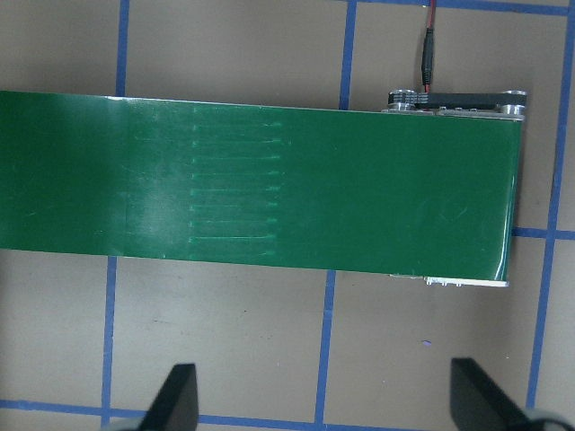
A string stretched from point (235,118) to point (45,157) would measure 18.1 centimeters.
Comparing point (556,279) and point (235,118), the smaller distance from the camera belongs to point (235,118).
By my estimate, point (158,128) is 38.5 centimeters from the camera.
Between point (531,367) and point (45,157), the object deeper in the scene is point (531,367).
